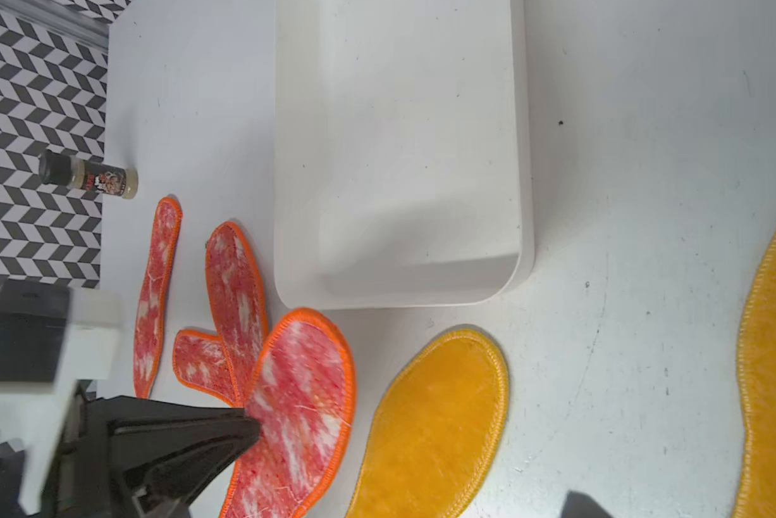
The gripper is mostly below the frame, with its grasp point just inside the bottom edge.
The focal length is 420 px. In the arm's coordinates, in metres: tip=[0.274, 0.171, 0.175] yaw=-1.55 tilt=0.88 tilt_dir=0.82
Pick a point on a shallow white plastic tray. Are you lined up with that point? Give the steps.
Shallow white plastic tray: pixel (404, 211)
Spot straight below the gripper: (553, 405)
Offset right in the picture ≈ -0.085 m
Offset up in the picture ≈ 0.107 m
Picture right, in the arm's axes = (cos(yaw), sin(yaw)) = (cos(-1.55), sin(-1.55)) = (0.021, -1.000)
Picture up, in the arm's axes = (-sin(yaw), cos(yaw)) = (1.000, 0.021)
Move = offset right × picture right + offset up × picture up = -0.085 × (0.021, -1.000) + 0.107 × (1.000, 0.021) = (0.105, 0.087) m
Target = tip + move = (0.274, 0.171) + (0.105, 0.087) = (0.379, 0.258) m
Distance to move = √(0.105² + 0.087²) = 0.136 m
Lined up (within 0.02 m)? 0.136 ≥ 0.02, so no
